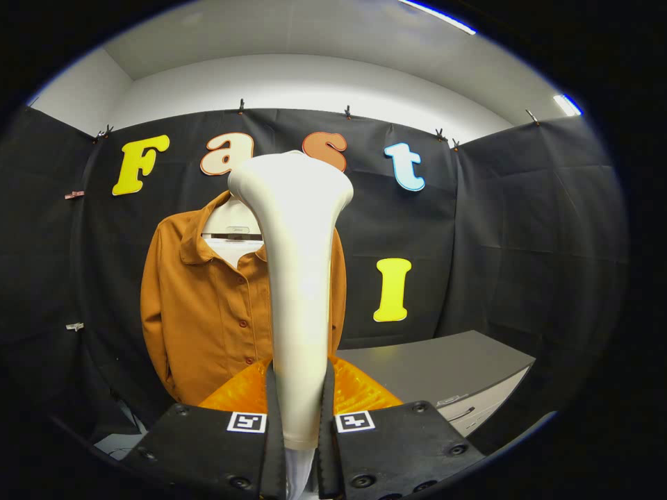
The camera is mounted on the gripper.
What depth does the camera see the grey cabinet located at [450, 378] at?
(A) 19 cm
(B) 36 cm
B
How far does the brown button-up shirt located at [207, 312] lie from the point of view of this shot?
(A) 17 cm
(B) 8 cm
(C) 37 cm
C
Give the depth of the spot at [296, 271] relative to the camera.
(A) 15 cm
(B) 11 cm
B
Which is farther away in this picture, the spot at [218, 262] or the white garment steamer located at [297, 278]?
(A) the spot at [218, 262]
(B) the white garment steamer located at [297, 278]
A
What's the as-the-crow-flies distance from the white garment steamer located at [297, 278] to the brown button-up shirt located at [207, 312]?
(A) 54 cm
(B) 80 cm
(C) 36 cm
C
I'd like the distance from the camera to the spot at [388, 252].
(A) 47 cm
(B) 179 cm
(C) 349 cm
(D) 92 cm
D
